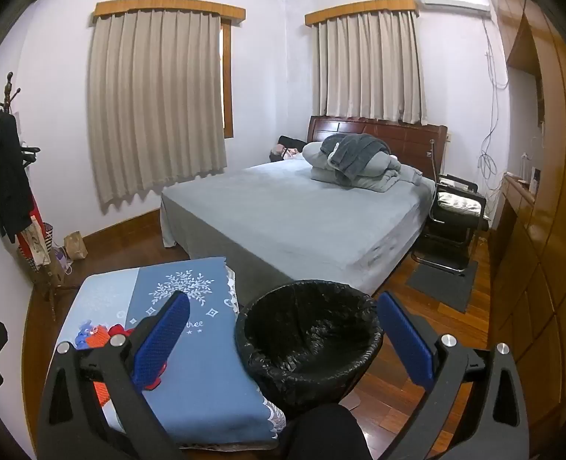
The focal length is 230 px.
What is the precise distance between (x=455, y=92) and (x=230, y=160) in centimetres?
280.0

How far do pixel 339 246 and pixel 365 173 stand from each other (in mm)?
886

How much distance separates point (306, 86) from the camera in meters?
2.715

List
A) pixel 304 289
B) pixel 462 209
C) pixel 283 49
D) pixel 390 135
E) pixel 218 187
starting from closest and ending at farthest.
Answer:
pixel 304 289, pixel 462 209, pixel 218 187, pixel 390 135, pixel 283 49

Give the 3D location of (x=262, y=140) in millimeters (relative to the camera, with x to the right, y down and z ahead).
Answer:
(-285, -1253, 3025)

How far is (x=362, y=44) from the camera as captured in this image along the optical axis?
1882mm

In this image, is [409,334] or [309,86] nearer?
[409,334]

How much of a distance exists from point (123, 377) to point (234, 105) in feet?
9.849

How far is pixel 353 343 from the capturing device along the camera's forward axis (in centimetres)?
49.9

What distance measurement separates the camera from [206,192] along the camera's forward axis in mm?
1592

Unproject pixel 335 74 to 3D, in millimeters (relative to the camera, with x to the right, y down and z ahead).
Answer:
(650, -1957, 2315)

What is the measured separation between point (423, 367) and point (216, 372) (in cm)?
45.6

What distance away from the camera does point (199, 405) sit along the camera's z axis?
0.318 m

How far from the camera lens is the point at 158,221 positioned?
227.6cm

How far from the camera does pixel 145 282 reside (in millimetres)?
640

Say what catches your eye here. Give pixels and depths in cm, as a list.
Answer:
- bed (301, 217): 118.0 cm
- wooden floor (396, 285): 130.9 cm

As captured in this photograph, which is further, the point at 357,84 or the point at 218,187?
the point at 357,84

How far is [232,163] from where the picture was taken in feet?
9.164
